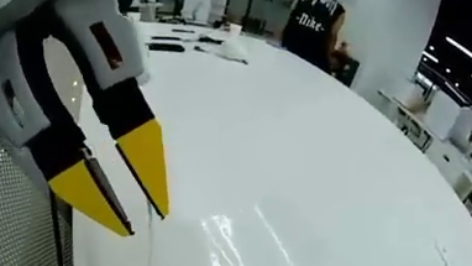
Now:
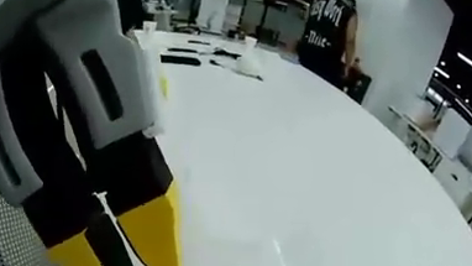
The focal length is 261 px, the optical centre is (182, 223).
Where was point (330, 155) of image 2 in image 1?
[318, 133]
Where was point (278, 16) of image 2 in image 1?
[264, 5]
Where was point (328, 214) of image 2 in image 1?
[318, 189]
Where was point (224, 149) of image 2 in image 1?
[209, 128]
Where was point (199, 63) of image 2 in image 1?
[183, 50]
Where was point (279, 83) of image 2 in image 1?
[265, 67]
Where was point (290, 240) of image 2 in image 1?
[281, 214]
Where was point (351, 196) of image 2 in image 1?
[342, 171]
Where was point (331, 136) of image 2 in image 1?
[319, 116]
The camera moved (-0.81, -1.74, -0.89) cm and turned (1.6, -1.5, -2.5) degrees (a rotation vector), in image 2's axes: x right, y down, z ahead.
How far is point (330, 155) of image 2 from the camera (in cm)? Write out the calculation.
In image 1: (318, 133)
Lens distortion: too large to triangulate
Depth by eye ≈ 47.1 cm
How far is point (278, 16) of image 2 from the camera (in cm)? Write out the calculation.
In image 1: (264, 5)
Lens distortion: too large to triangulate
Depth by eye ≈ 353.1 cm
